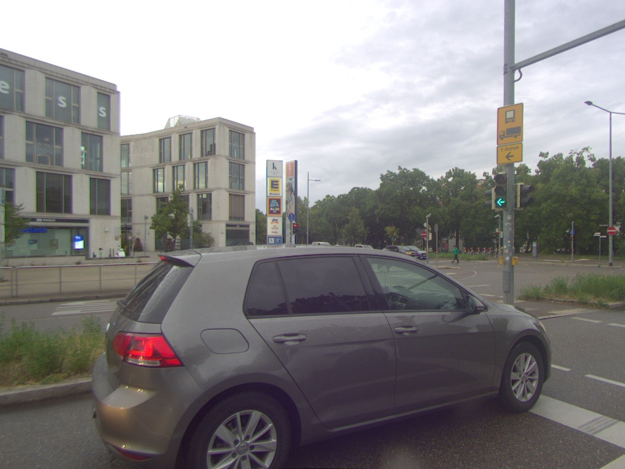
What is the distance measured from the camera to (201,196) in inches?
2000

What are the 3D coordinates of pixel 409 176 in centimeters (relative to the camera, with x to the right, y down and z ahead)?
(1555, -883, 6093)

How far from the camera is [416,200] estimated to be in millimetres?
62837

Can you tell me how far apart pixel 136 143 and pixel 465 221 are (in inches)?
1936

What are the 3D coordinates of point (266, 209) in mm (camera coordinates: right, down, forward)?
(-4637, -2423, 39333)

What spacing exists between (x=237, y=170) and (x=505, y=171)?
124 ft

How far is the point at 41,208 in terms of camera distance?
111 feet

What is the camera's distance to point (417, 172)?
6030 cm

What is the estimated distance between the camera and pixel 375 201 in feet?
215

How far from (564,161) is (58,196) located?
57.8 metres

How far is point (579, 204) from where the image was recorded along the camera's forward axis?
46.3m

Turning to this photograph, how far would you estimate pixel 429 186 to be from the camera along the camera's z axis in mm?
60635

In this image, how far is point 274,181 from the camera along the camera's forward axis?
3954 centimetres

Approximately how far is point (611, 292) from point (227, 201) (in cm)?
4430

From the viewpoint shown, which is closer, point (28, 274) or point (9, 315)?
point (9, 315)

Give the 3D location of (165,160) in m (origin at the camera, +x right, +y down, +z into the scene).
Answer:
(-20.29, -9.82, 53.59)

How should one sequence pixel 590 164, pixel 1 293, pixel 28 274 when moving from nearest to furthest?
pixel 1 293
pixel 28 274
pixel 590 164

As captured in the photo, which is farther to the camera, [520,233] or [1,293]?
[520,233]

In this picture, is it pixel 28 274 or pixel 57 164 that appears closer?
pixel 28 274

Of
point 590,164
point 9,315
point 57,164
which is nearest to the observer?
point 9,315

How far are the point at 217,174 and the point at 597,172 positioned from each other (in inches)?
2031

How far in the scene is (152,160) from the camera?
54.9 m

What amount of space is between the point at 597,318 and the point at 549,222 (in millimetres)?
49254
